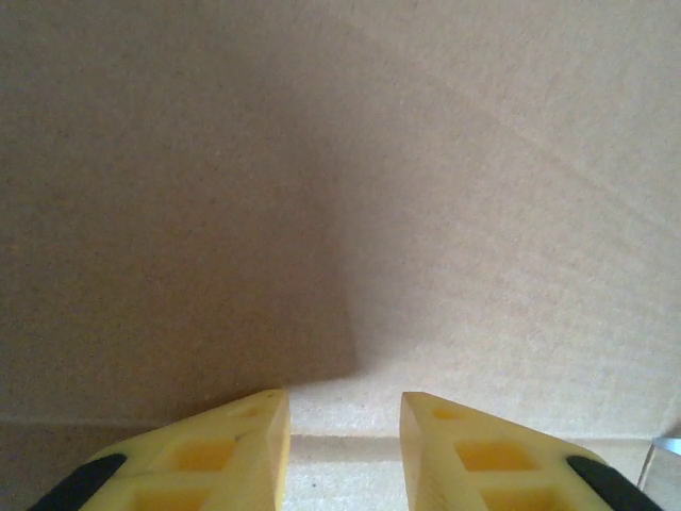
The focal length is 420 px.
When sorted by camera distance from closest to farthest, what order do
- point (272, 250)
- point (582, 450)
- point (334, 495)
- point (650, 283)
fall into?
point (582, 450), point (272, 250), point (334, 495), point (650, 283)

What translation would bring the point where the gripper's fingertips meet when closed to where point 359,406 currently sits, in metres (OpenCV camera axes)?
(0.004, 0.005, 0.017)

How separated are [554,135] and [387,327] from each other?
0.259 feet

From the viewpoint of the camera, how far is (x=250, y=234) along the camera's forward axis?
88 millimetres

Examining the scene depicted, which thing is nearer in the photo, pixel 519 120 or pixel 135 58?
pixel 135 58

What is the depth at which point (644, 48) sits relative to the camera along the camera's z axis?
0.141 meters

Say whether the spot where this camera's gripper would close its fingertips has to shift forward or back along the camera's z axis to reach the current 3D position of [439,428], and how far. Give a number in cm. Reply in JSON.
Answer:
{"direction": "back", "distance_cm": 2.1}

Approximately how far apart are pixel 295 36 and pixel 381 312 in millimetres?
67

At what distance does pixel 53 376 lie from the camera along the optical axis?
0.075 meters

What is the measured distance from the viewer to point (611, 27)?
13.1 cm

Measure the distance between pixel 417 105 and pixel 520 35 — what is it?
0.040 m

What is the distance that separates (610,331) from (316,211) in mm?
141

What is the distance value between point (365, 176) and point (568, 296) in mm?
96

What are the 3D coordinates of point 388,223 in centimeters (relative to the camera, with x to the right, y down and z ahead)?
(1.2, -0.9, 10.4)

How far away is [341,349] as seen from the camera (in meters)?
0.105

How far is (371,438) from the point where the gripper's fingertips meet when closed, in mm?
28

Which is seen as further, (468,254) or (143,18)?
(468,254)

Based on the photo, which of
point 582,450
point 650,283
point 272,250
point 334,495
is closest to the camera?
point 582,450

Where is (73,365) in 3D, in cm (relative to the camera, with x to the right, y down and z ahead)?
(-4.9, 2.0, 7.7)

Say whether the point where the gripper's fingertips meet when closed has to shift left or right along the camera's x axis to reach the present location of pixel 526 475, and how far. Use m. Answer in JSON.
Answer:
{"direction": "right", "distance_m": 0.026}

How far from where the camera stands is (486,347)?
13.2cm

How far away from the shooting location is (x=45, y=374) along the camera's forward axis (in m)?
0.075

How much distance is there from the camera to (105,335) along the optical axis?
7.8 cm

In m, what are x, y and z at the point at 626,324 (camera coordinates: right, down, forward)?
(0.119, 0.027, 0.172)

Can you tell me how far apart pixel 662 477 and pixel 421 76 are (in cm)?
24.6

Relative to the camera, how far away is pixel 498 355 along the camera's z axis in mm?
135

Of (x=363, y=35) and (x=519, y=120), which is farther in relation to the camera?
(x=519, y=120)
